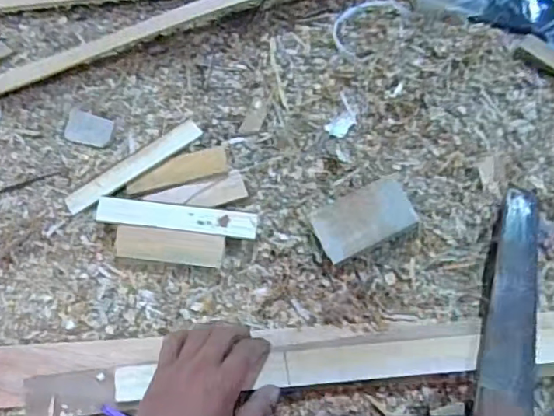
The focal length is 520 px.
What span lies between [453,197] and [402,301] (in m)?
0.11

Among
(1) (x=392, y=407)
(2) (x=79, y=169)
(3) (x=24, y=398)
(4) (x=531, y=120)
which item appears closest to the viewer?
(3) (x=24, y=398)

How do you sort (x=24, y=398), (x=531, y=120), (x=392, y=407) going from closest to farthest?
(x=24, y=398)
(x=392, y=407)
(x=531, y=120)

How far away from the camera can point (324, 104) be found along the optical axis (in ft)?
1.88

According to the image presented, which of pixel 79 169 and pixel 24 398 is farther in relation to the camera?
pixel 79 169

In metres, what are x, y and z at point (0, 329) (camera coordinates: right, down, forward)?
(-0.261, 0.114, 0.445)

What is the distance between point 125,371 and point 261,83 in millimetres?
330

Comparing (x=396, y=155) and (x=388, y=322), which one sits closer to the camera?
(x=388, y=322)

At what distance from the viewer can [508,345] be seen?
0.48 meters

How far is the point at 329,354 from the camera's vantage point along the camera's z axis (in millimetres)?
471

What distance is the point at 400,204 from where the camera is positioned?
518 millimetres

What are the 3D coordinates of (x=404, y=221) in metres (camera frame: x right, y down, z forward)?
(0.112, 0.017, 0.514)

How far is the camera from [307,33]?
1.976ft

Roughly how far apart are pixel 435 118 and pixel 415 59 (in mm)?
65

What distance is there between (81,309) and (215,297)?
5.12 inches

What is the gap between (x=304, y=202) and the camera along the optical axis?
536 millimetres

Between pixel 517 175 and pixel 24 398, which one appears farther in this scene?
pixel 517 175

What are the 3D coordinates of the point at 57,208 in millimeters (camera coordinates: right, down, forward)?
(-218, 0, 491)

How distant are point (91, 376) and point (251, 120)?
30.4 centimetres

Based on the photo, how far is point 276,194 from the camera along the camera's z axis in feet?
1.75

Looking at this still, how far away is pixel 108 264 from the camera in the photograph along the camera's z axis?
48.6 centimetres

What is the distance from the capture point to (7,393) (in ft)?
1.38

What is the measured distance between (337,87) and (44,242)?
337mm
